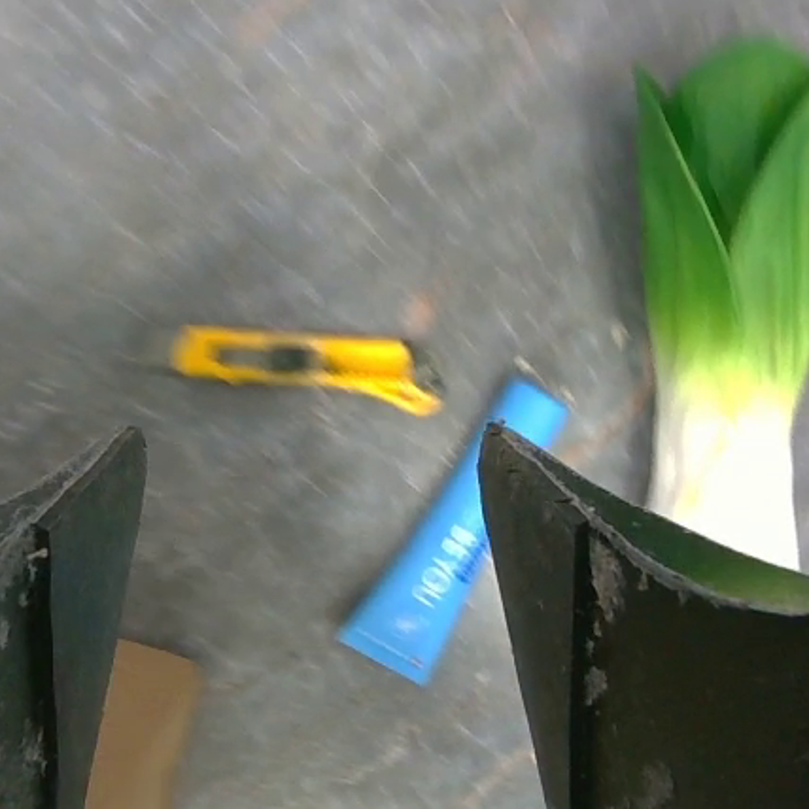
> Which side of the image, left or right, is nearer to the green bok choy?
right
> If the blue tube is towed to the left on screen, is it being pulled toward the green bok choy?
no
